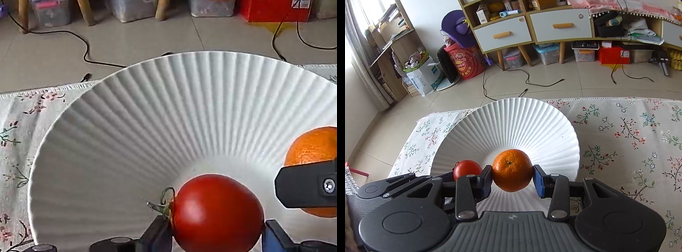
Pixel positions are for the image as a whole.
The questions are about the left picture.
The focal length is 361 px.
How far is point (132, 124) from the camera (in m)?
0.220
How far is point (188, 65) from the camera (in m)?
0.248
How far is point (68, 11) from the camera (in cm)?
99.2
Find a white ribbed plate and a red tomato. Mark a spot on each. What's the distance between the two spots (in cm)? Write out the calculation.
White ribbed plate: at (140, 122), depth: about 22.3 cm
Red tomato: at (216, 217), depth: about 13.5 cm
Offset in the image plane: about 6.3 cm
Depth offset = 22.3 - 13.5 = 8.8 cm
Total distance = sqrt(offset in the image plane^2 + depth offset^2) = sqrt(6.3^2 + 8.8^2) = 10.8 cm
